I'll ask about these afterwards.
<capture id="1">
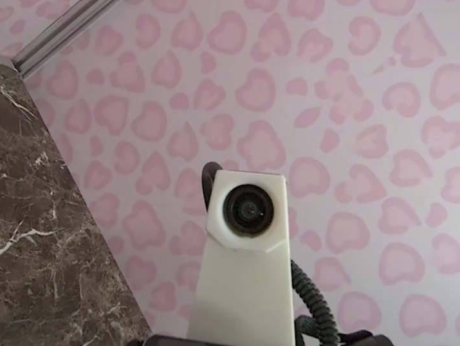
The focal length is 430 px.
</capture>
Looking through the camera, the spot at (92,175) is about 83.3 cm away.
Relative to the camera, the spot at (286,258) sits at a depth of 19.1 cm.
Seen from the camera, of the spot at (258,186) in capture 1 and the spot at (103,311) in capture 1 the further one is the spot at (103,311) in capture 1.
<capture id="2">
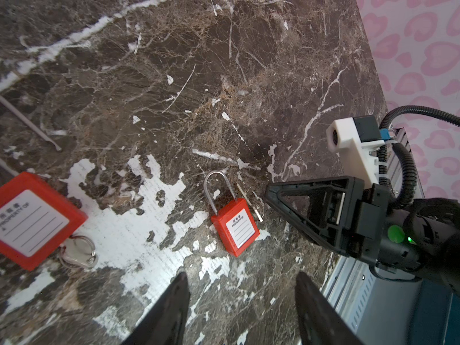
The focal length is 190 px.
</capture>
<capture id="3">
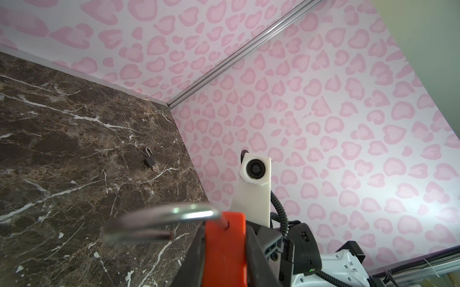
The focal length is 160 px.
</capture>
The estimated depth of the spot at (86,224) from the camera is 30.5 cm.
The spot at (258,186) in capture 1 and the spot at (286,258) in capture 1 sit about 3.2 cm from each other.
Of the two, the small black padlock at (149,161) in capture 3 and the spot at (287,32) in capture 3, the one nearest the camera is the small black padlock at (149,161) in capture 3.
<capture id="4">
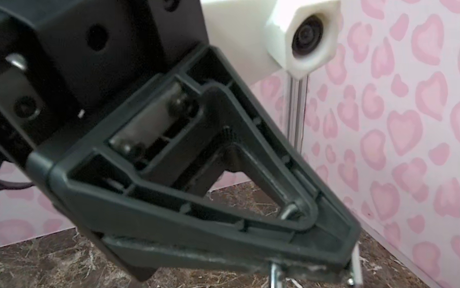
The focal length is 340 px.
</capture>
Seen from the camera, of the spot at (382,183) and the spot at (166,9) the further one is the spot at (382,183).
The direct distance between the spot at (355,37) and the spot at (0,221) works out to 70.3 cm.
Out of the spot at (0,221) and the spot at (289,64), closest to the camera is the spot at (289,64).
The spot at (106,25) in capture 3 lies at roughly 39.4 cm from the camera.
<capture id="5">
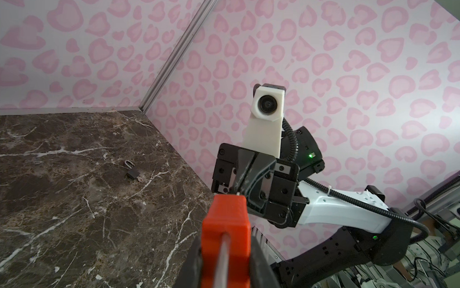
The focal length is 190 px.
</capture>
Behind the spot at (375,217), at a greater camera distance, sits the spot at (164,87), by 49.3 cm.
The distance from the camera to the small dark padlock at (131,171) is 55.0 cm.
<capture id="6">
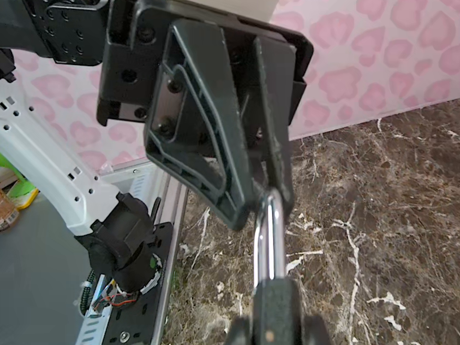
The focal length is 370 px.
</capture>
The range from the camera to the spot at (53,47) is 28.6 cm.
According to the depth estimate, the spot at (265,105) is 14.2 cm from the camera.
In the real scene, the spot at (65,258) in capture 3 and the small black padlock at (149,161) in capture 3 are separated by 27.8 cm, point to point.
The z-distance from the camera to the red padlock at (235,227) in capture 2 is 20.3 cm.
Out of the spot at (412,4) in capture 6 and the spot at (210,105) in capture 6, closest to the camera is the spot at (210,105) in capture 6.
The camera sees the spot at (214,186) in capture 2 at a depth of 21.7 cm.
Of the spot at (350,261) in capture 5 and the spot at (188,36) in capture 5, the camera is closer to the spot at (350,261) in capture 5.
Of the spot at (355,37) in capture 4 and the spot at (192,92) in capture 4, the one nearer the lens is the spot at (192,92) in capture 4.
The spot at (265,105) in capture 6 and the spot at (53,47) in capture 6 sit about 21.5 cm from each other.
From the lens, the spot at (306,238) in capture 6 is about 56.9 cm away.
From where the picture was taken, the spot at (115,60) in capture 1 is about 81.0 cm away.
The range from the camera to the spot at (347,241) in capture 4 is 9.1 cm.
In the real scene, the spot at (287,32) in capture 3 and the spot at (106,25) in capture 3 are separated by 67.1 cm, point to point.
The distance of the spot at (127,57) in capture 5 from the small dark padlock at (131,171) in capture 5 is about 36.3 cm.
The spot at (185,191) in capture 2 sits 20.0 cm from the camera.
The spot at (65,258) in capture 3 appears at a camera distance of 26.1 cm.
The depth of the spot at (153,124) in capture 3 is 63.0 cm.
